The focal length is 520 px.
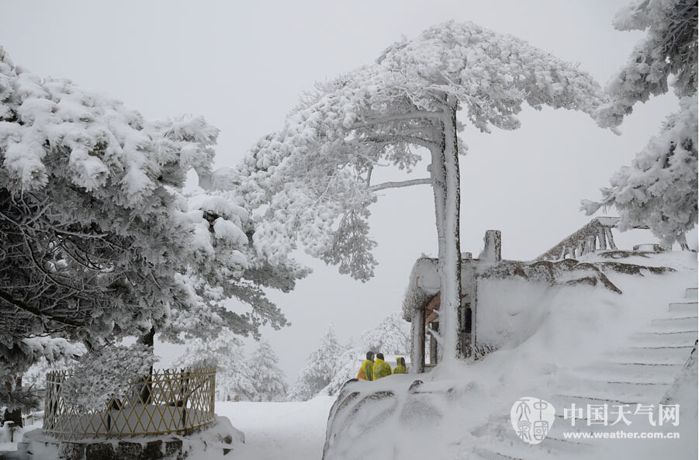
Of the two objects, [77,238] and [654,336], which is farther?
[654,336]

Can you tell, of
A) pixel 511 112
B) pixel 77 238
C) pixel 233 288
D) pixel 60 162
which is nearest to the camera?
pixel 60 162

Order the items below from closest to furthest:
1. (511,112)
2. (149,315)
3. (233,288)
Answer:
(149,315) < (511,112) < (233,288)

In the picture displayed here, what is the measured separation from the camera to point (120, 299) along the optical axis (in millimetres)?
6707

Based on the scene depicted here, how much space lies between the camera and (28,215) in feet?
17.0

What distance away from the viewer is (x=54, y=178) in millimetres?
4402

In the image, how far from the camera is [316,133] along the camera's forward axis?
9875mm

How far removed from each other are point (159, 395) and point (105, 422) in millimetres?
1150

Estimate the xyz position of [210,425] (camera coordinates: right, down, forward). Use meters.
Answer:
(-3.17, 4.47, 11.87)

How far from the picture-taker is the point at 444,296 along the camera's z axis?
10.6 metres

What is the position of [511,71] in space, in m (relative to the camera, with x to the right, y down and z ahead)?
(3.13, -3.05, 10.02)

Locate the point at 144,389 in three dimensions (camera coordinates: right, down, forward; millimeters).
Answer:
(-4533, 3520, 11492)

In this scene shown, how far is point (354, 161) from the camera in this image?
35.6ft

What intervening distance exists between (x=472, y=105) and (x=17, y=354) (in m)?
9.10

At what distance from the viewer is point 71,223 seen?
5.57 meters

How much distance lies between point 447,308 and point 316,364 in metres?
29.3

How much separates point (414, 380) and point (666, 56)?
657 centimetres

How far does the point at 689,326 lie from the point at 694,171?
5649 millimetres

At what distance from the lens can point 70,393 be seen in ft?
23.3

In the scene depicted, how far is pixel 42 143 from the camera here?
4.09 meters

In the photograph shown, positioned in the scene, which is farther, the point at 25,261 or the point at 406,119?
the point at 406,119

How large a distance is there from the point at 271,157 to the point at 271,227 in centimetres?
151

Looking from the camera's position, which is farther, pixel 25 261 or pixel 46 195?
pixel 25 261
